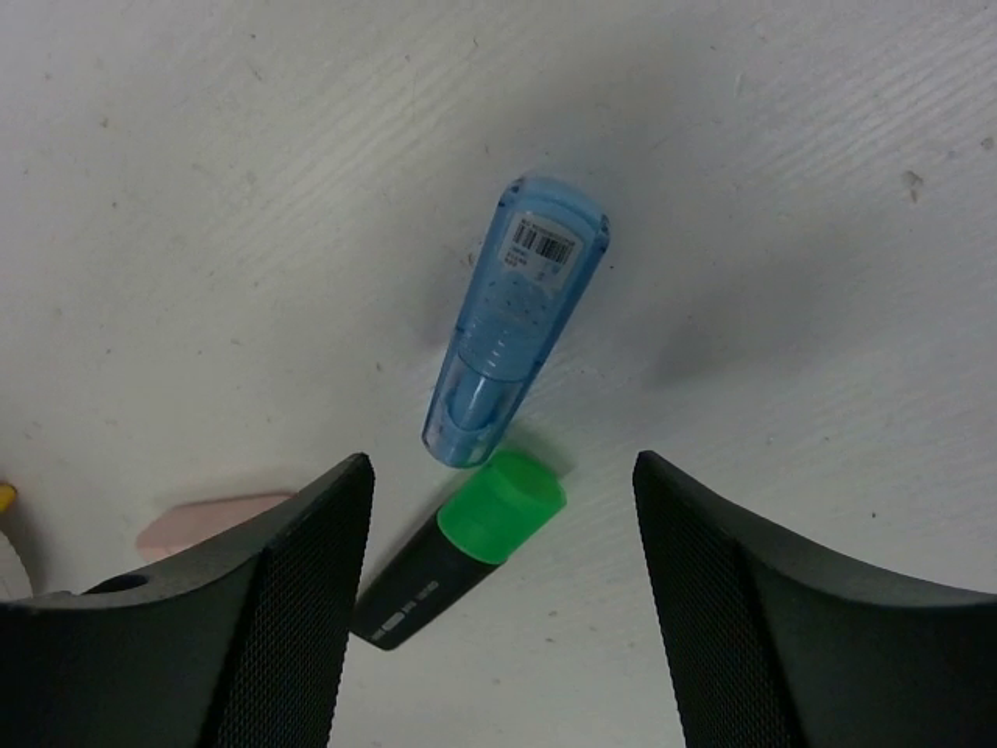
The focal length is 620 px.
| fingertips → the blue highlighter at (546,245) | 51 millimetres |
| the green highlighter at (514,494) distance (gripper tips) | 27 millimetres |
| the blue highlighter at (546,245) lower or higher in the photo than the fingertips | higher |
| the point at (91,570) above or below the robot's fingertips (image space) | below |
